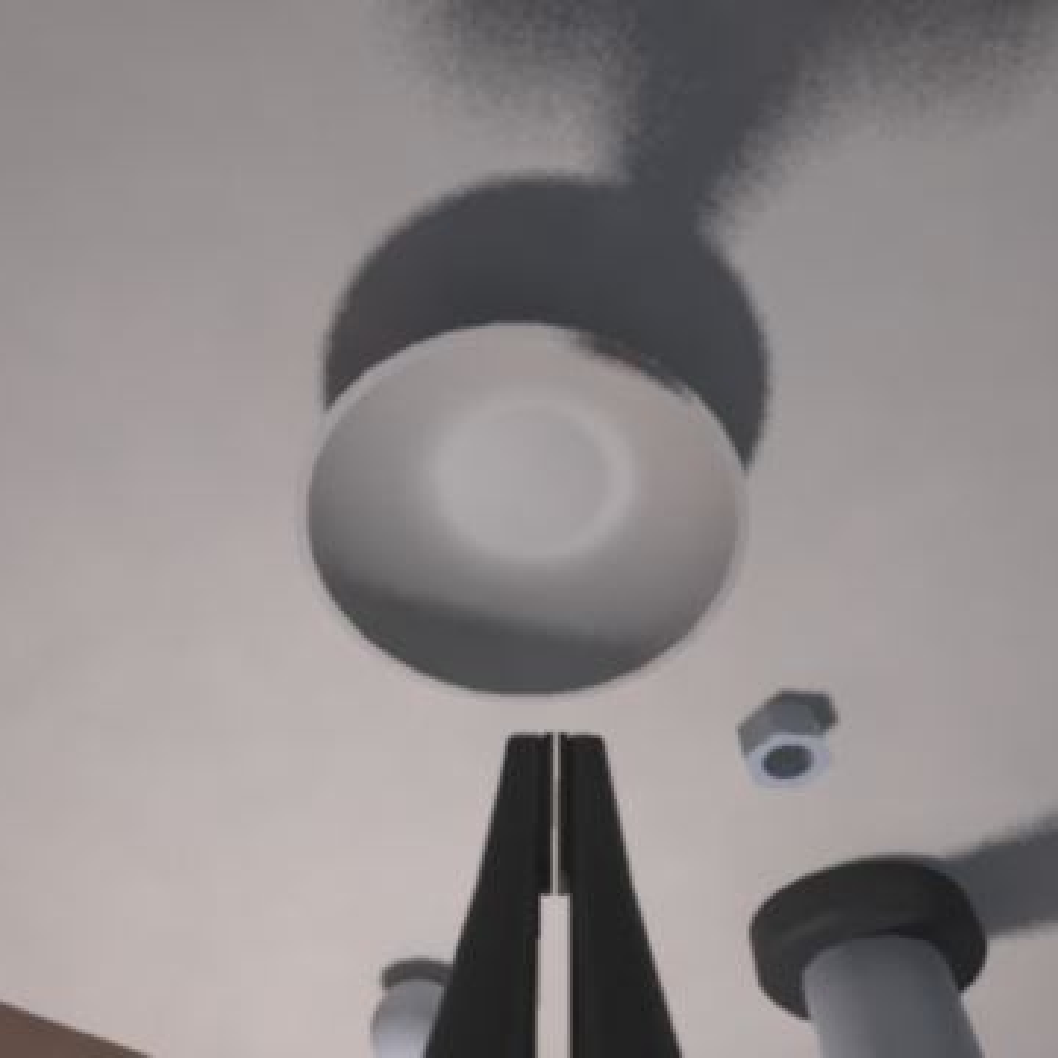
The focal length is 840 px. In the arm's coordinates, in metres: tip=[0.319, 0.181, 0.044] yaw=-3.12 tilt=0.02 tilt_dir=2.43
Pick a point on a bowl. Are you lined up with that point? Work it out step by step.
Bowl: pixel (521, 512)
Going straight down, the gripper lands at: (554, 497)
Gap right in the image: about -0.009 m
Gap up in the image: about -0.005 m
Image right, in the arm's axes = (cos(yaw), sin(yaw)) = (cos(-3.12), sin(-3.12)) = (-1.000, -0.022)
Image up, in the arm's axes = (-sin(yaw), cos(yaw)) = (0.022, -1.000)
Move = gap right * image right + gap up * image up = -0.009 * (-1.000, -0.022) + (-0.005) * (0.022, -1.000) = (0.009, 0.005) m
New position = tip + move = (0.319, 0.181) + (0.009, 0.005) = (0.328, 0.186) m
Distance to move = sqrt(0.009^2 + 0.005^2) = 0.010 m
Lined up (within 0.02 m)? 0.010 < 0.02, so yes
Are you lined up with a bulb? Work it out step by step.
Bulb: pixel (404, 1018)
Going straight down, the gripper lands at: (554, 497)
Gap right in the image: about -0.061 m
Gap up in the image: about -0.241 m
Image right, in the arm's axes = (cos(yaw), sin(yaw)) = (cos(-3.12), sin(-3.12)) = (-1.000, -0.022)
Image up, in the arm's axes = (-sin(yaw), cos(yaw)) = (0.022, -1.000)
Move = gap right * image right + gap up * image up = -0.061 * (-1.000, -0.022) + (-0.241) * (0.022, -1.000) = (0.056, 0.242) m
New position = tip + move = (0.319, 0.181) + (0.056, 0.242) = (0.375, 0.423) m
Distance to move = sqrt(0.056^2 + 0.242^2) = 0.248 m
Lined up (within 0.02 m)? 0.248 >= 0.02, so no
